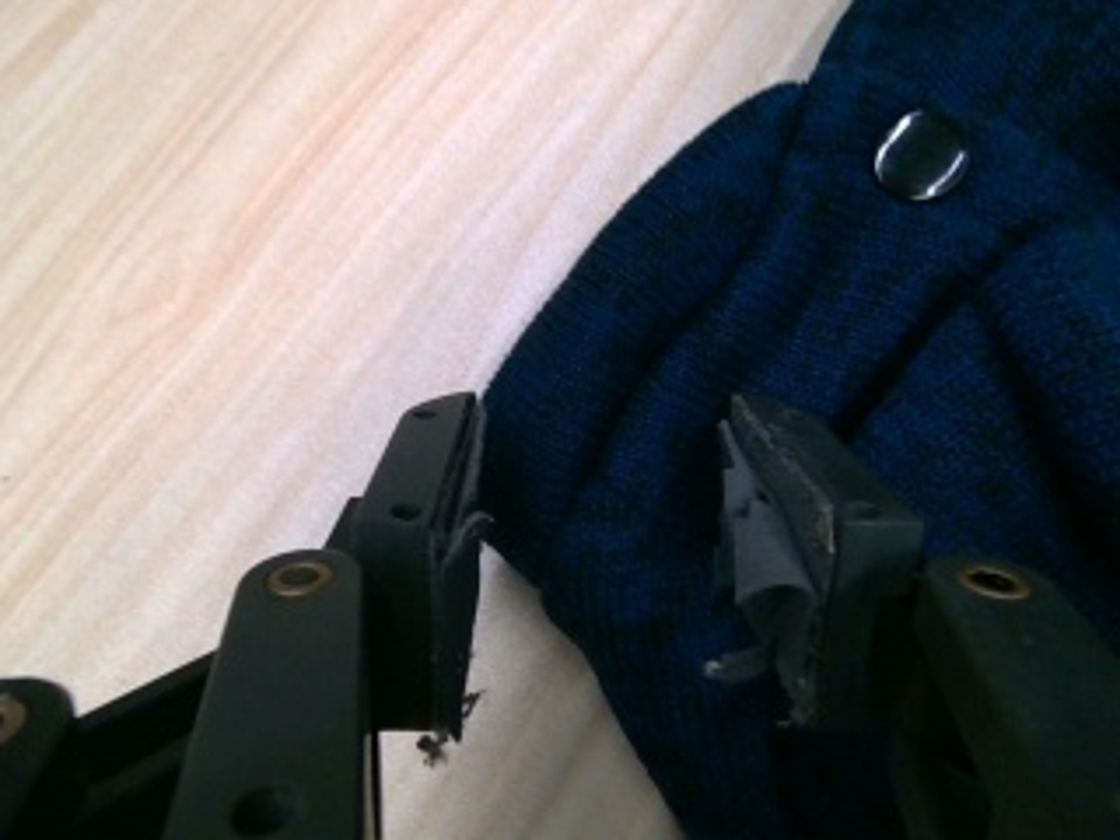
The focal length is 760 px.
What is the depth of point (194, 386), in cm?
14.0
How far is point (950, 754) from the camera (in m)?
0.07
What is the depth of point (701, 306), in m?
0.11
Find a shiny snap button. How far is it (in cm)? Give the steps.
Location: (922, 152)
Edges: (886, 134), (958, 183)
Size in the image = sqrt((958 - 886)^2 + (183 - 134)^2) = 87 px
True size ≈ 1.2 cm
Distance = focal length * true size / size in the image = 760 * 1.2 / 87 = 10.5 cm
